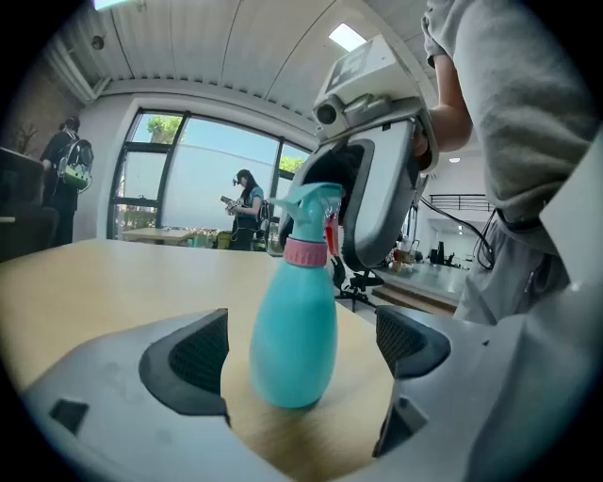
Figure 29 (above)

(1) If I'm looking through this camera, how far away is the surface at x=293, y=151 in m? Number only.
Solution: 2.35
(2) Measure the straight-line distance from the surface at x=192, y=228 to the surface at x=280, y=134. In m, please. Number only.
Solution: 2.06
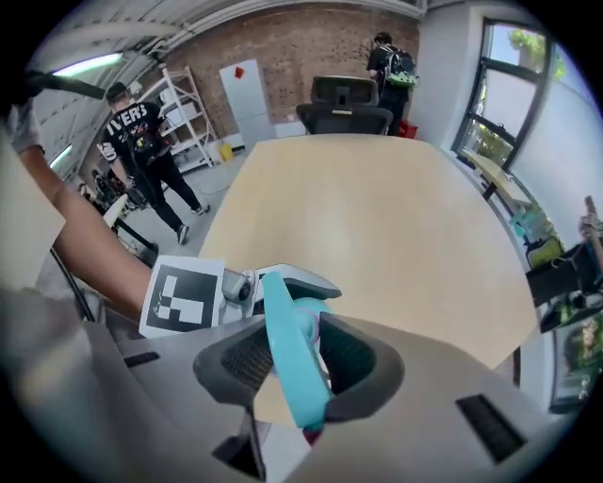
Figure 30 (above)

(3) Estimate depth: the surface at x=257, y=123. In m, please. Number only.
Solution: 1.69
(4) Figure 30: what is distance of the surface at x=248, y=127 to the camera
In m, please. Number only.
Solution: 1.73
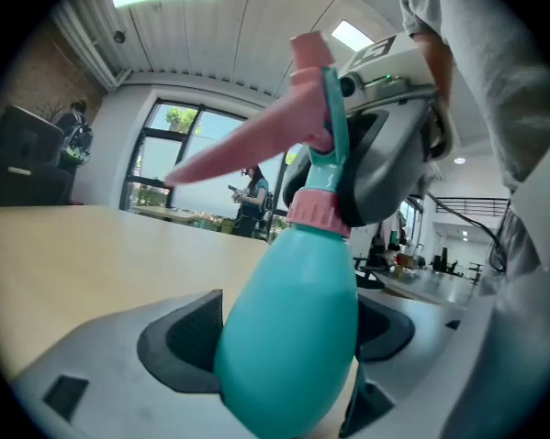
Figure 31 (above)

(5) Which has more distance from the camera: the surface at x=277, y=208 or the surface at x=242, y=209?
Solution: surface at x=277, y=208
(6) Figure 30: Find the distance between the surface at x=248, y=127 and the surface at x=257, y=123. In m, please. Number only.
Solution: 0.17
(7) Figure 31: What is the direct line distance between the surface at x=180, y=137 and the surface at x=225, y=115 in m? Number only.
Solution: 0.83
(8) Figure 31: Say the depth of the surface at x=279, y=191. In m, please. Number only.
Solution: 2.39
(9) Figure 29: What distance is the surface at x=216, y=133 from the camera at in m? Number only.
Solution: 1.67
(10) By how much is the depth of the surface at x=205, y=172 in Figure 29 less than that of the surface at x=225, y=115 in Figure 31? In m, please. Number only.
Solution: 0.26
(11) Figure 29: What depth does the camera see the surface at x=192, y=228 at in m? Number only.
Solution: 1.72
